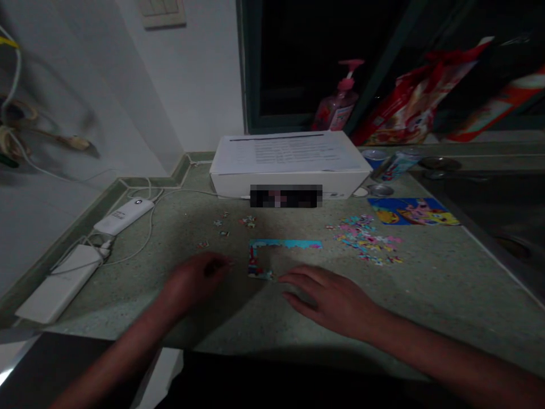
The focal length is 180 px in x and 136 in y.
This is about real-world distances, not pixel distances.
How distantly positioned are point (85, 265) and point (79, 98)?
17.12 inches

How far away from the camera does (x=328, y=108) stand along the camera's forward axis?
519mm

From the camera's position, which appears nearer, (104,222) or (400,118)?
(104,222)

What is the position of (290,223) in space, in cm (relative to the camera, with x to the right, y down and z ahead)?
(3.9, 5.9, 44.2)

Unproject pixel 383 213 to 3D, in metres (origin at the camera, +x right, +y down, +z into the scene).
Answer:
(0.253, 0.029, 0.486)

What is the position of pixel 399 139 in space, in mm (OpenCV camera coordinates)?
(336, -236, 571)

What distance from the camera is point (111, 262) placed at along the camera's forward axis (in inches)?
12.88

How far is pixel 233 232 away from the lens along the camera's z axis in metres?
0.407

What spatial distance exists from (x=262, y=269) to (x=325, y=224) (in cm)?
19.8

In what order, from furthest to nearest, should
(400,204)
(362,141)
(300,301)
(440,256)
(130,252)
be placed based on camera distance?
(362,141) → (400,204) → (440,256) → (130,252) → (300,301)

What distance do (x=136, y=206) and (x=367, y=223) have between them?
581mm

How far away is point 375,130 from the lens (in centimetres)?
58.4

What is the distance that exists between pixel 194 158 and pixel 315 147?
0.405m

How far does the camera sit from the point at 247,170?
40.2 cm

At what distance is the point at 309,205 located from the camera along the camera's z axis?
45.0cm

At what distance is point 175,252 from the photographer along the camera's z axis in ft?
1.177

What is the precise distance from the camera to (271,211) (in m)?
0.461

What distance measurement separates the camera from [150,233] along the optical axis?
386 millimetres

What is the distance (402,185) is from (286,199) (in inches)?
13.03

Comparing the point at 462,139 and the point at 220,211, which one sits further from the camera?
the point at 462,139

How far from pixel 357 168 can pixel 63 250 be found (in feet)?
2.284

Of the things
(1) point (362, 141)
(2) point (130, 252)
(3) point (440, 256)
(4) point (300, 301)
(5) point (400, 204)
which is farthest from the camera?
(1) point (362, 141)

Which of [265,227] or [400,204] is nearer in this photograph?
[265,227]
